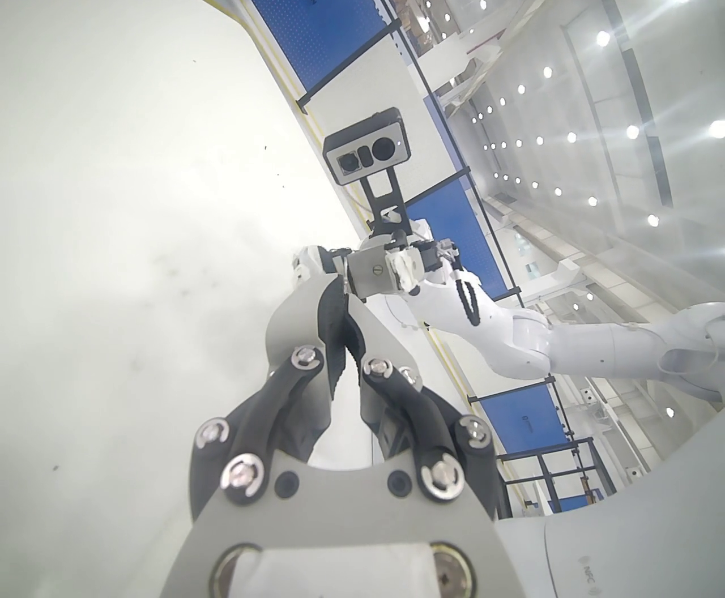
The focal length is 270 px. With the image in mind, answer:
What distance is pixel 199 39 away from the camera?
0.354 m

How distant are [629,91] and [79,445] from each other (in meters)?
6.678

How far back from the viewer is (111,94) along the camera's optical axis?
207 millimetres

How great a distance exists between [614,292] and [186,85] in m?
7.558

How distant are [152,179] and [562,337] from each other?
58.3 cm

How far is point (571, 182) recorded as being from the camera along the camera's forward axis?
5.799m

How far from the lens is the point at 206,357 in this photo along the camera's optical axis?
0.205m

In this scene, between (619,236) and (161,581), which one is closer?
(161,581)

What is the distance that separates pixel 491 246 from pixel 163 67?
10.315 ft

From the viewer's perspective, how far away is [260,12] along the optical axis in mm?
2195

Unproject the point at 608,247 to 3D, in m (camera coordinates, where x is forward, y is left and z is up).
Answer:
(5.589, -5.596, 1.100)

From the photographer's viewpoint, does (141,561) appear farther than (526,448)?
No

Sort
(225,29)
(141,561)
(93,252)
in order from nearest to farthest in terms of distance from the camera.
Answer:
(141,561)
(93,252)
(225,29)

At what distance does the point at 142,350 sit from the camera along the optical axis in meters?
0.167

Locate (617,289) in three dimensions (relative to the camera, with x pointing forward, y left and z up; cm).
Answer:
(532.1, -554.5, 18.8)

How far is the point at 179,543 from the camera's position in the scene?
144 millimetres

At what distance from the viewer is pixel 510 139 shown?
6899 millimetres
